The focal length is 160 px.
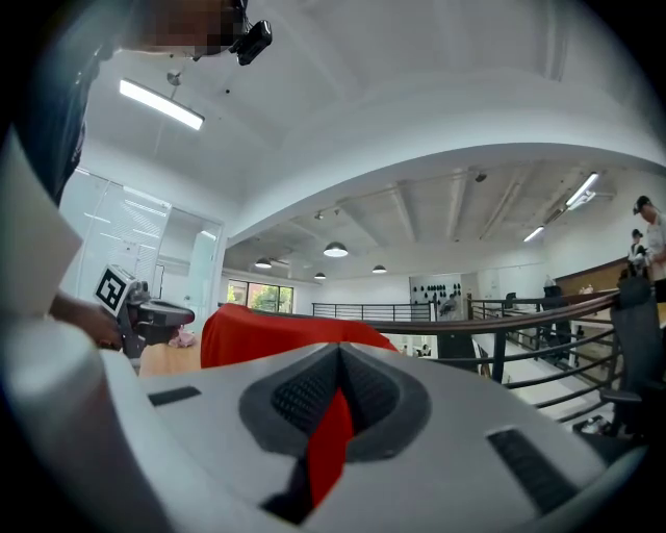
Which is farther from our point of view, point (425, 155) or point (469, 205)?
point (469, 205)

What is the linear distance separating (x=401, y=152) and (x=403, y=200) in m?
3.31

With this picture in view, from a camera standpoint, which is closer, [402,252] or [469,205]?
[469,205]

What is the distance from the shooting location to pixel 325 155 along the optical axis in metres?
1.69

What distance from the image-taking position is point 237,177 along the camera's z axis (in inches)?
109.73

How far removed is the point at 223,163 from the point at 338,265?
6165 mm

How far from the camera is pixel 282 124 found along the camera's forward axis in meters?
2.02

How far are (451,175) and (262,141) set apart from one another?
3929 millimetres

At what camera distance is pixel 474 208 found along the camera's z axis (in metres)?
3.70

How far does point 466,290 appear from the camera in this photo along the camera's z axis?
5.81m

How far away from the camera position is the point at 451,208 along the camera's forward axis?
4.08 metres

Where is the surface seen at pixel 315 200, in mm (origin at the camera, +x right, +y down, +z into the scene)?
(-257, -727, 1655)

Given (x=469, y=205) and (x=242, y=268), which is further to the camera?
(x=242, y=268)

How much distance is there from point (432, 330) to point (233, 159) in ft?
13.68

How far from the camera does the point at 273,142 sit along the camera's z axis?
7.527ft

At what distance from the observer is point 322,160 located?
169.3cm

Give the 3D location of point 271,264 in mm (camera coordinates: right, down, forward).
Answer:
(-2435, -30, 5354)

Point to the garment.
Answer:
(282, 339)
